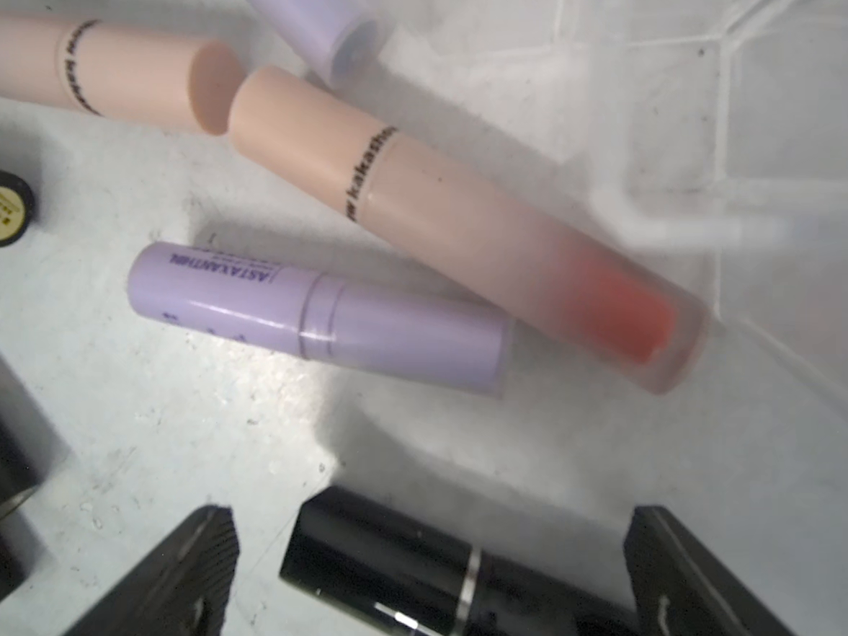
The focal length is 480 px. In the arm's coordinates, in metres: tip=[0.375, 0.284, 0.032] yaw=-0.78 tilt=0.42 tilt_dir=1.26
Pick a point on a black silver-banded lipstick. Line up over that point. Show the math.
Black silver-banded lipstick: at (395, 572)
Going straight down, the gripper lands at: (445, 489)
Gap right in the picture ≈ -0.008 m
Gap up in the picture ≈ -0.012 m
Picture right, in the arm's axes = (cos(yaw), sin(yaw)) = (cos(-0.78), sin(-0.78)) = (0.711, -0.703)
Picture up, in the arm's axes = (-sin(yaw), cos(yaw)) = (0.703, 0.711)
Move = gap right × picture right + gap up × picture up = -0.008 × (0.711, -0.703) + (-0.012) × (0.703, 0.711) = (-0.014, -0.003) m
Target = tip + move = (0.375, 0.284) + (-0.014, -0.003) = (0.361, 0.281) m
Length of the move = √((-0.014)² + (-0.003)²) = 0.014 m
Already lined up (within 0.02 m)? 0.014 < 0.02, so yes
